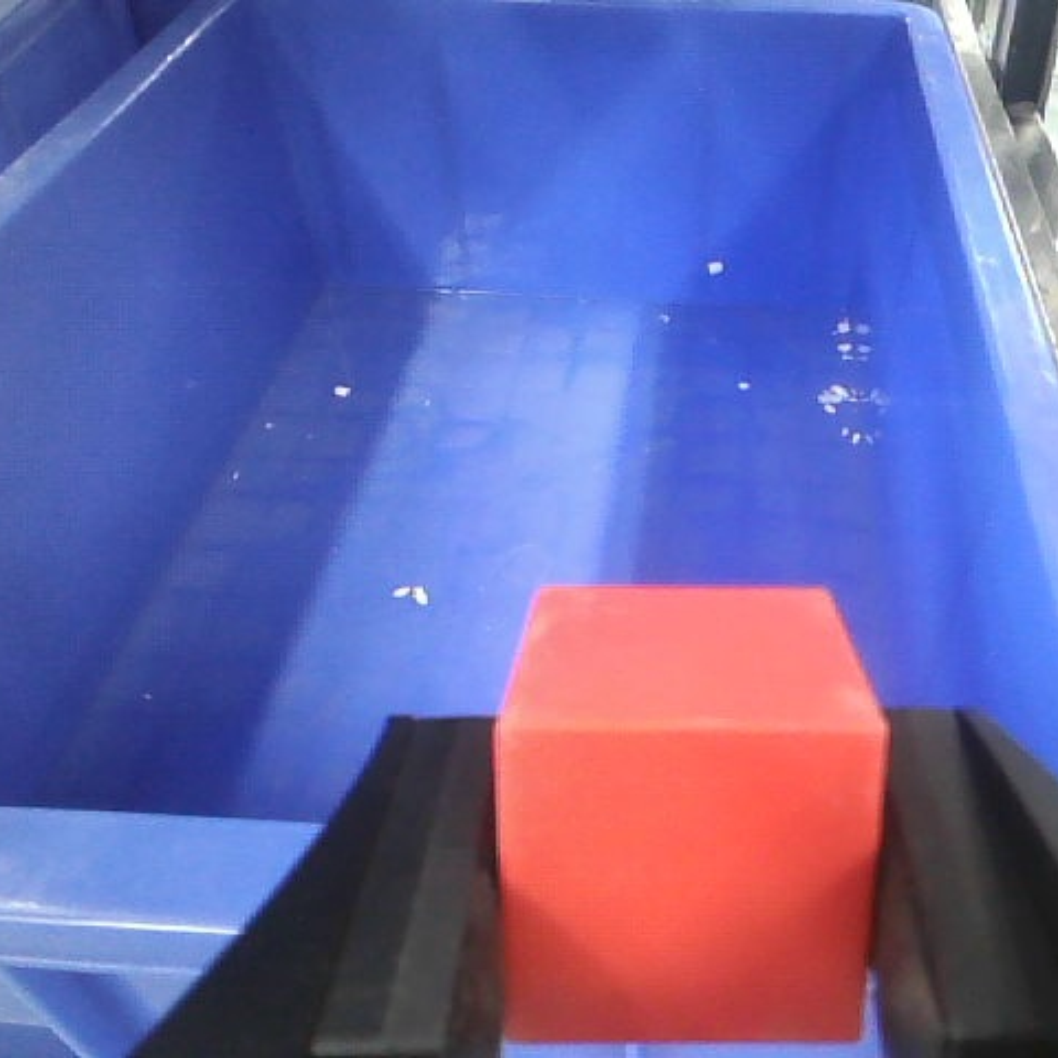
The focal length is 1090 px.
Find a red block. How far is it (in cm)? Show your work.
Pixel: (686, 805)
Endpoints: (494, 815), (882, 815)
Size in the image = 882 − 494 = 388 px
Real size ≈ 3.4 cm
Distance = focal length × real size ÷ size in the image = 1090 × 3.4 ÷ 388 = 9.6 cm
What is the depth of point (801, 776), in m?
0.09
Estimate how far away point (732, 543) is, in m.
0.48
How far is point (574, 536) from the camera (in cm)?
48.6
